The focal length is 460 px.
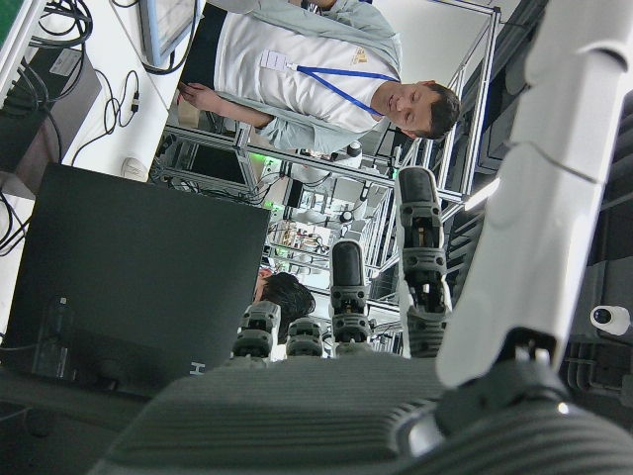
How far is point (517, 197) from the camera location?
0.08 meters

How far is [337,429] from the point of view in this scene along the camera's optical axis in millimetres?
73

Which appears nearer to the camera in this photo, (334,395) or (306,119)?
(334,395)

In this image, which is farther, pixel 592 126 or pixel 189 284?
pixel 189 284

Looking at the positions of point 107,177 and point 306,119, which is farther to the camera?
point 306,119

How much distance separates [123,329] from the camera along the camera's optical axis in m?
0.61

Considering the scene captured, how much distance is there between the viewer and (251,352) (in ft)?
0.64

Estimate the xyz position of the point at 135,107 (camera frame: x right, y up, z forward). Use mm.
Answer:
(-410, 302, 1035)

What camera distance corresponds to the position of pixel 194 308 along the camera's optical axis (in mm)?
613

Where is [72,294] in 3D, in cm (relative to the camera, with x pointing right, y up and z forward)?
(-32.8, -7.2, 61.3)

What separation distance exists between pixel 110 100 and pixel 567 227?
1.00 metres

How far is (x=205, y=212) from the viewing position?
611mm

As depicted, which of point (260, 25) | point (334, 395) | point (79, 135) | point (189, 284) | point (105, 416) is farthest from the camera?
point (260, 25)

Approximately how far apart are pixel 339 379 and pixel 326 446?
2.1 centimetres

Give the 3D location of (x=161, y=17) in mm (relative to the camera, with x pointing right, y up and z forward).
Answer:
(-345, 494, 1011)

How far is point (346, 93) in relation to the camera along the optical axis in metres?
1.53

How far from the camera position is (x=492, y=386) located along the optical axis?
7.1 cm

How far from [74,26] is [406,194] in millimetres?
704

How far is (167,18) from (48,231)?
2.136 ft

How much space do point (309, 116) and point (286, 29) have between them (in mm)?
288

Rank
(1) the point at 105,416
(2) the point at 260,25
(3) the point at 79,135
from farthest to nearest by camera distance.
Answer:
(2) the point at 260,25 → (3) the point at 79,135 → (1) the point at 105,416

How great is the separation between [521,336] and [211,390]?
2.22 inches

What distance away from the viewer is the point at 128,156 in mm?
1063
